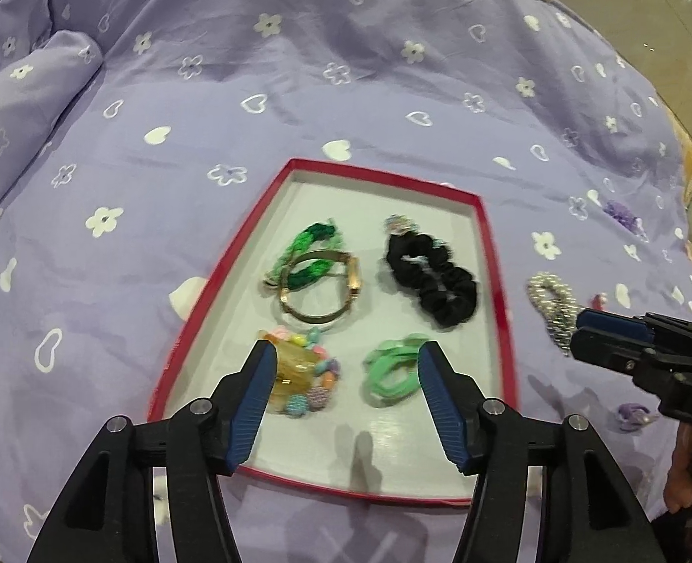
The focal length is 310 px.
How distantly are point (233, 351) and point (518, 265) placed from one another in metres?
0.273

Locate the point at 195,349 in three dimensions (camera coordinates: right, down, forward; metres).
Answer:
(-0.099, 0.045, 0.181)

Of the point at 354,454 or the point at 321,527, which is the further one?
the point at 354,454

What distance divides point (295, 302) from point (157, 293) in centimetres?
11.0

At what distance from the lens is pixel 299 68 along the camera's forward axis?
374 millimetres

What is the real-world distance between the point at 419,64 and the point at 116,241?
50.3 cm

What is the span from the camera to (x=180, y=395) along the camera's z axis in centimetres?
16.3

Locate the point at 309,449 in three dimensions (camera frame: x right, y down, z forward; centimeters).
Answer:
(-2.1, 9.8, 16.0)

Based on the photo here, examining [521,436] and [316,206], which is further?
[316,206]

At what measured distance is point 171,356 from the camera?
158mm

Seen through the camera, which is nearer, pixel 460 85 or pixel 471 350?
pixel 471 350

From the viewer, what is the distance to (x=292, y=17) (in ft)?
1.097

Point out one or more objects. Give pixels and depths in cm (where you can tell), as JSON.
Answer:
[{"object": "black scrunchie", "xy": [433, 278], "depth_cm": 22.9}, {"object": "beaded bracelet", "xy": [312, 397]}, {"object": "green braided band", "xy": [312, 239]}, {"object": "mint hair tie", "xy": [391, 376]}, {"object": "gold watch", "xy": [319, 291], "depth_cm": 23.4}, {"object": "red-rimmed tray", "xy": [491, 261], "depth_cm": 24.3}]

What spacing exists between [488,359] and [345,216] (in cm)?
18.4

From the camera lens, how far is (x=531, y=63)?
39.7 cm

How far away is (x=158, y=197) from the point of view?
259 millimetres

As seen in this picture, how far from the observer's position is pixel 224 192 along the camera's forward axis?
27.8cm

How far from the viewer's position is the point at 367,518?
0.129 metres
